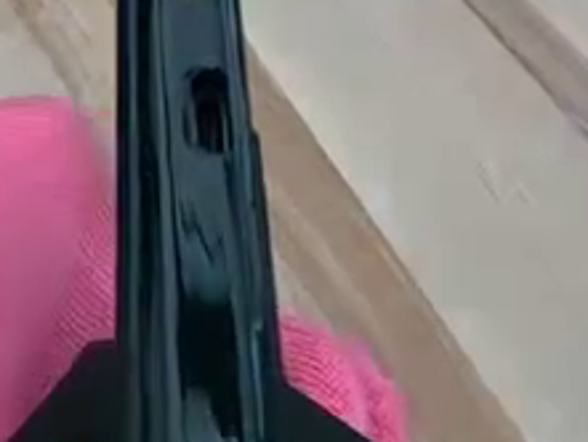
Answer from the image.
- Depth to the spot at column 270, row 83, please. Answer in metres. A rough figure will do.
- About 0.25 m from the camera.
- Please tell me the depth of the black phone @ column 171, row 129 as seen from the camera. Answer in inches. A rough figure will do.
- The depth is 3 in.
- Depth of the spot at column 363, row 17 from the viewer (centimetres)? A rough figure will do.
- 27 cm.
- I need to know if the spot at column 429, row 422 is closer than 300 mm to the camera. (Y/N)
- Y
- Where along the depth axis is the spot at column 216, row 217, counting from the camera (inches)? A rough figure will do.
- Estimated at 3 in.
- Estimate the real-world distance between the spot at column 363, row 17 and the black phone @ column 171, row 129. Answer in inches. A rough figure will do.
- About 8 in.
